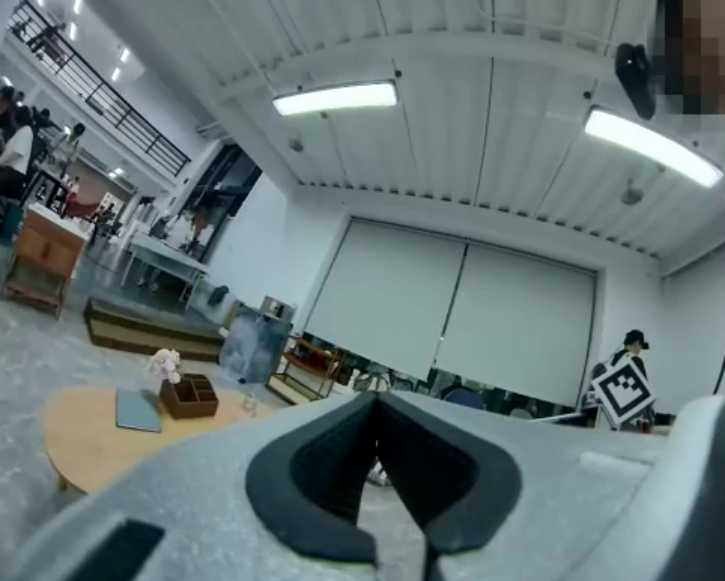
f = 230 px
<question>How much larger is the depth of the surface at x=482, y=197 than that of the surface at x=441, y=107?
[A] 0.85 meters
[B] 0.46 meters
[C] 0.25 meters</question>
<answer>[A] 0.85 meters</answer>
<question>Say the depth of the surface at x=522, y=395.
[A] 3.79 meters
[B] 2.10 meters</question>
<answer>[B] 2.10 meters</answer>
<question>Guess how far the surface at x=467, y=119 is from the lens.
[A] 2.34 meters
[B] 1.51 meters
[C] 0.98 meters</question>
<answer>[B] 1.51 meters</answer>
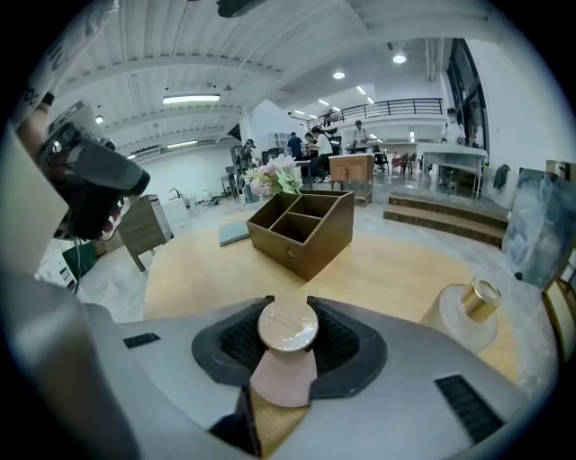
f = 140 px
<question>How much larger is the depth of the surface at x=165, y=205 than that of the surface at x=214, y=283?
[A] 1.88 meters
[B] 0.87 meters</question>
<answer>[A] 1.88 meters</answer>
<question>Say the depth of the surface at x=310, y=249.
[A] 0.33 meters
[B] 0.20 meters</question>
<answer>[B] 0.20 meters</answer>
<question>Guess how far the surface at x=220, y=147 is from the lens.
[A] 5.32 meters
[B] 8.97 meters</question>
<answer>[A] 5.32 meters</answer>
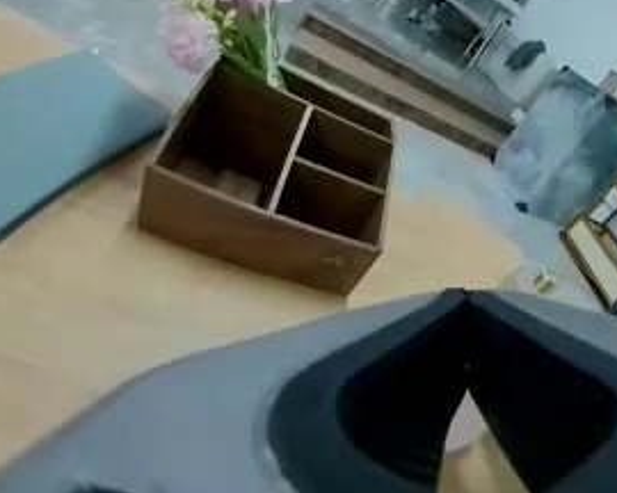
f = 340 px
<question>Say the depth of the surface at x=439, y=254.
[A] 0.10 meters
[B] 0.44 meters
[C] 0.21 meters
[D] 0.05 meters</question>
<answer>[B] 0.44 meters</answer>
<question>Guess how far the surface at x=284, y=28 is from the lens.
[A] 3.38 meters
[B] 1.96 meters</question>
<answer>[B] 1.96 meters</answer>
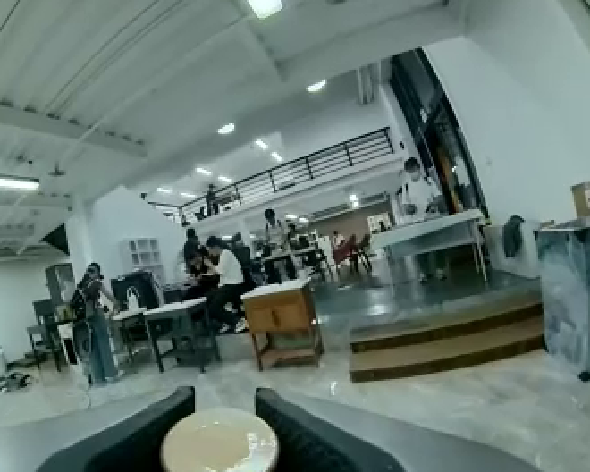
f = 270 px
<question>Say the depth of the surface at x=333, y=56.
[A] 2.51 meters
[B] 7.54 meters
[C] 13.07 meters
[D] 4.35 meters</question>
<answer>[A] 2.51 meters</answer>
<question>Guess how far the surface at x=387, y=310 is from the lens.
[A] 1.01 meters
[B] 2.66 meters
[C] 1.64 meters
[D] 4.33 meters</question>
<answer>[B] 2.66 meters</answer>
